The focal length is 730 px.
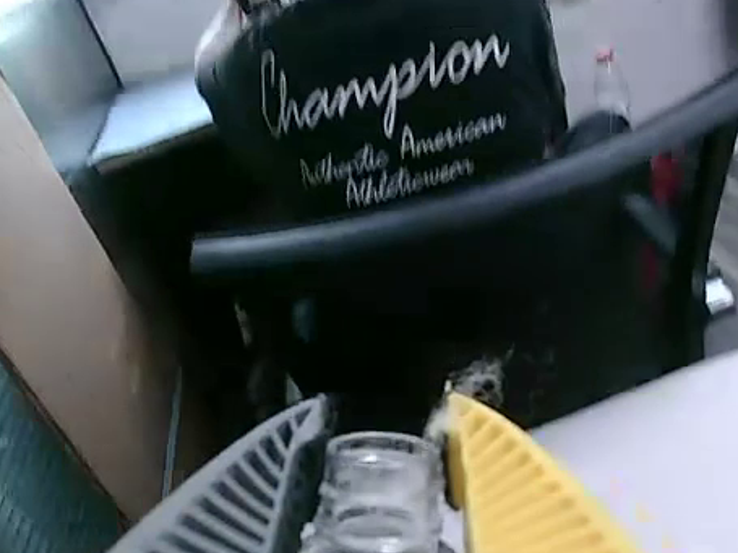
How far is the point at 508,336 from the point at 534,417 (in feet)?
0.380

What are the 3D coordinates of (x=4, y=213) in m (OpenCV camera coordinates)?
(-0.546, -0.095, 1.127)

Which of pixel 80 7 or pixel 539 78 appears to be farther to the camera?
pixel 80 7

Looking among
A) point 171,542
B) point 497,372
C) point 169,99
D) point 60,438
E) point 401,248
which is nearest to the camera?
point 171,542

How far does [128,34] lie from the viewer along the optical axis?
1.944m

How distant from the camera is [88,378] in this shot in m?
1.223

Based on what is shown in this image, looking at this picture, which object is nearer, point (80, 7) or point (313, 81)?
point (313, 81)

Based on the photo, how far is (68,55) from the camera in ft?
5.416

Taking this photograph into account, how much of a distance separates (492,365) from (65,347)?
75.9 centimetres

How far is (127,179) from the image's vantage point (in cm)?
173.9

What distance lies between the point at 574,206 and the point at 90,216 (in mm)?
1124

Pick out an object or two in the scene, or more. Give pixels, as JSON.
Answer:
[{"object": "clear capless bottle", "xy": [377, 510]}]

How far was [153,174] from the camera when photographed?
174.7cm

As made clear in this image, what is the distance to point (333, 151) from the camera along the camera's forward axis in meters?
0.782

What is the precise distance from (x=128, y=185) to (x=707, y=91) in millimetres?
1459

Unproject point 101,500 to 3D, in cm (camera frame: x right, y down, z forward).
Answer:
(-41.2, 34.5, 116.1)

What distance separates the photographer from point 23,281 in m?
1.122

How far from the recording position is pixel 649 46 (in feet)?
6.874
